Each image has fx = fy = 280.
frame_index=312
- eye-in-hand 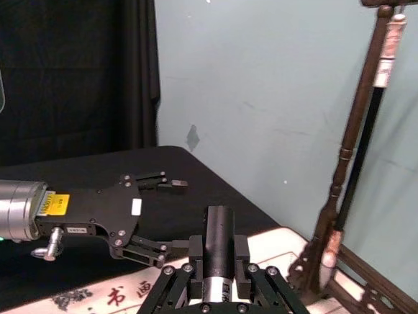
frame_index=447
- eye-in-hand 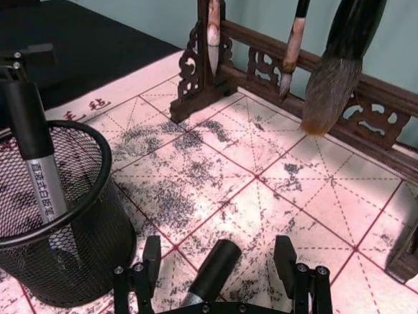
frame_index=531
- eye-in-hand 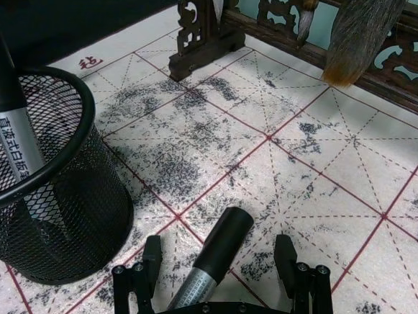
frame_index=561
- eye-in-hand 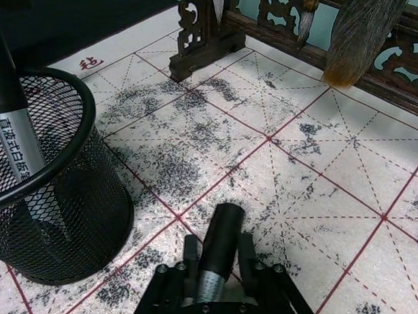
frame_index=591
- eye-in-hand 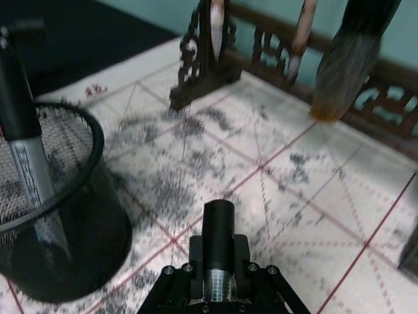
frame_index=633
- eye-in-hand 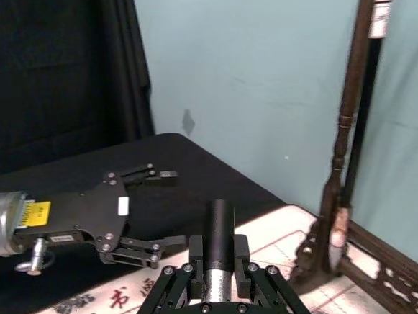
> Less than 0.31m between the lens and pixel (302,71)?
no
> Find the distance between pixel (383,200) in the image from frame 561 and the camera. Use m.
0.201
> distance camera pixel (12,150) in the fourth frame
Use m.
0.140
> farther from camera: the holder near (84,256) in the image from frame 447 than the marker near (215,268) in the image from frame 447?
no
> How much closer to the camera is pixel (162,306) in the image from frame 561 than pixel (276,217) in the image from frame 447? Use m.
0.124
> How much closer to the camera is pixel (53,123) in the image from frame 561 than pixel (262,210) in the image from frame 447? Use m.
0.070
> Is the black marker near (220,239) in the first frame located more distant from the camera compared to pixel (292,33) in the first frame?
no
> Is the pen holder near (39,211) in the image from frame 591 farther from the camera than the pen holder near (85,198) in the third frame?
no
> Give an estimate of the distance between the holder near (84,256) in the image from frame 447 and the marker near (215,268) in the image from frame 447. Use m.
0.086
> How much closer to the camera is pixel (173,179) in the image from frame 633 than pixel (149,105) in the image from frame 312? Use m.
0.608
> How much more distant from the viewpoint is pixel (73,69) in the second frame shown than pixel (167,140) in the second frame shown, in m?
0.109
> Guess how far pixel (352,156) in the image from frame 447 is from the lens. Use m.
0.291
